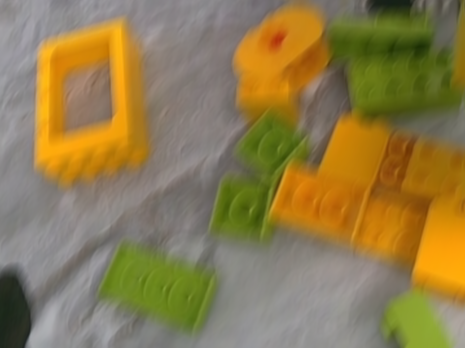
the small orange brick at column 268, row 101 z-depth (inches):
11.7
